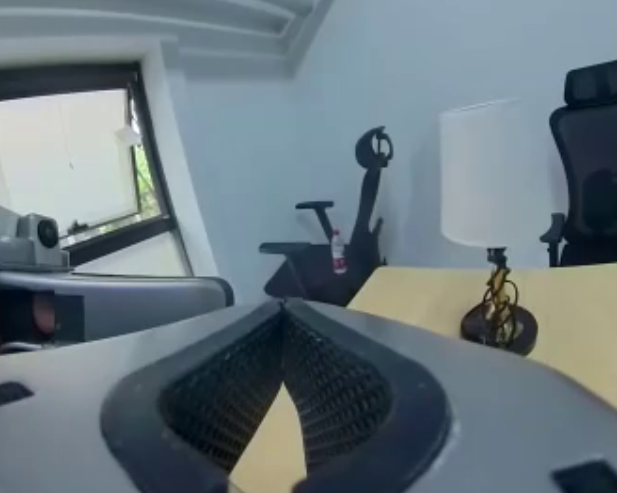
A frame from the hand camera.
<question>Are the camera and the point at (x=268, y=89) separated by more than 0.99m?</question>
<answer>Yep.</answer>
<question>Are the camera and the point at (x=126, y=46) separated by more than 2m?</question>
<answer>Nope.</answer>
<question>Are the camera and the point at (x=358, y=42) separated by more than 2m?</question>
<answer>Nope.</answer>
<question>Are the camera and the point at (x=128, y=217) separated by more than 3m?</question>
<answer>Nope.</answer>
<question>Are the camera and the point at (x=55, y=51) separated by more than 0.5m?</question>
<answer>Yep.</answer>
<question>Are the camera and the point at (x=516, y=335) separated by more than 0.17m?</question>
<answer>Yep.</answer>
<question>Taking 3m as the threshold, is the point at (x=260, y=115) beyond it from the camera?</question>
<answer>Nope.</answer>
